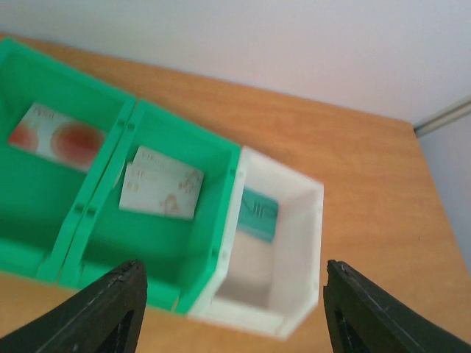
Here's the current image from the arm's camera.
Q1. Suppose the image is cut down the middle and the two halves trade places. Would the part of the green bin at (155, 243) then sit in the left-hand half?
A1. No

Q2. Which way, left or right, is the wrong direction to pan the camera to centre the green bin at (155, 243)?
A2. Right

